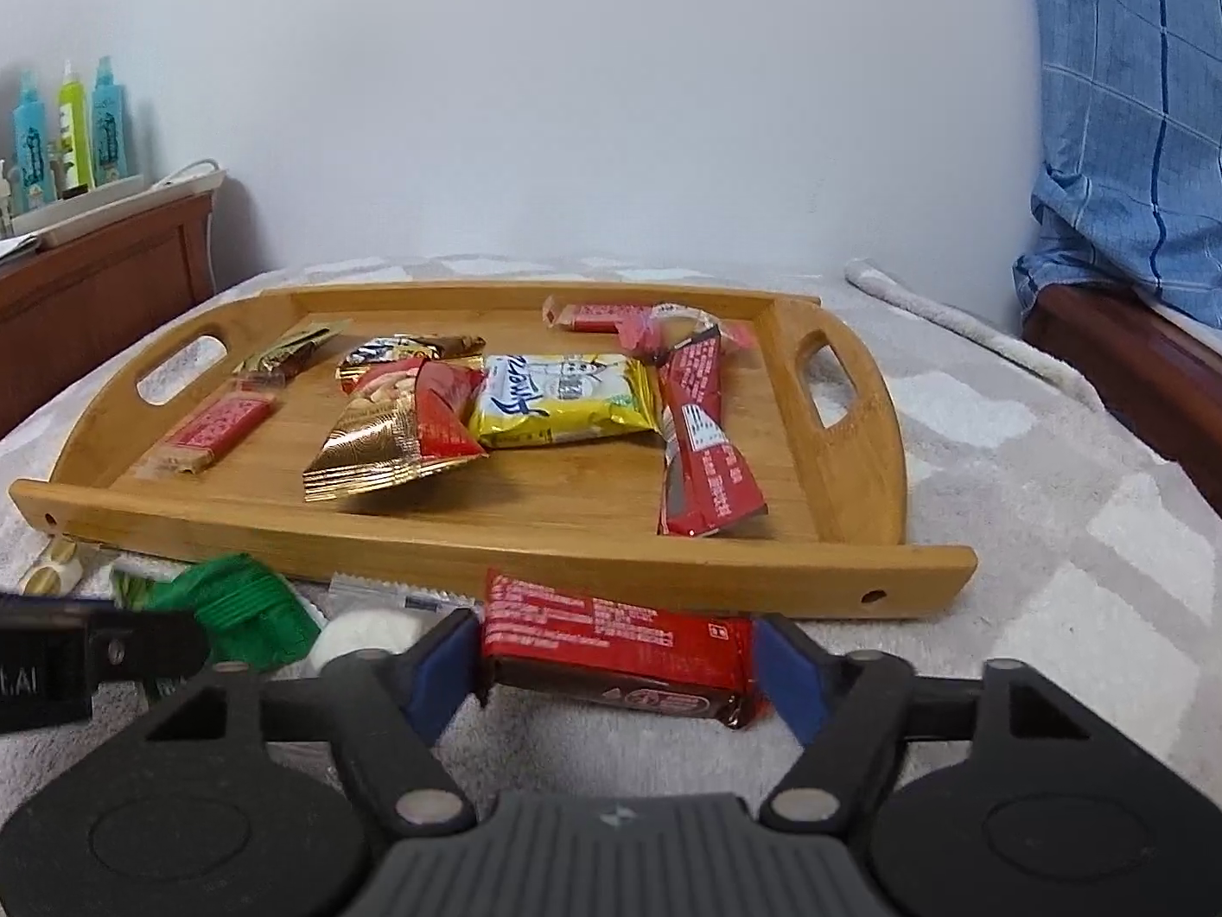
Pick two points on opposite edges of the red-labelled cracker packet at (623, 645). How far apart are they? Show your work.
True size ≈ 2.4 cm
Opposite edges: (613, 705), (630, 605)
Size in pixels = √((630 - 613)² + (705 - 605)²) = 101 px
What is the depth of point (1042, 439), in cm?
29.9
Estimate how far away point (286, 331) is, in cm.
37.7
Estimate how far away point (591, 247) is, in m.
0.675
